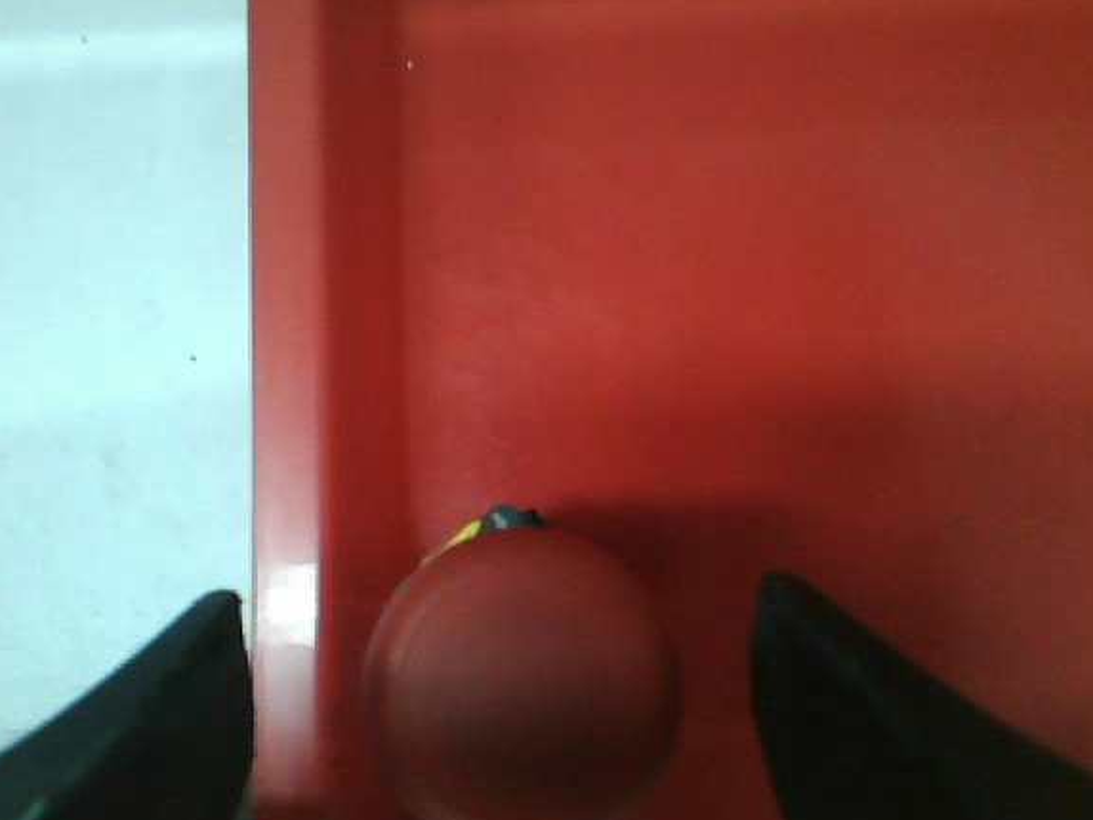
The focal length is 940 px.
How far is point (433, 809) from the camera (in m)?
0.11
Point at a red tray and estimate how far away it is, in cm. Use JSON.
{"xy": [750, 307], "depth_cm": 18.9}
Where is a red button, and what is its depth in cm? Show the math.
Pixel: (521, 698)
Edge pixels: (402, 801), (641, 580)
Size in the image = sqrt((641 - 402)^2 + (801 - 580)^2) = 326 px
Actual size ≈ 3.8 cm
Depth = focal length * actual size / size in the image = 940 * 3.8 / 326 = 11.0 cm
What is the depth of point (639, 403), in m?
0.19
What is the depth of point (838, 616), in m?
0.10
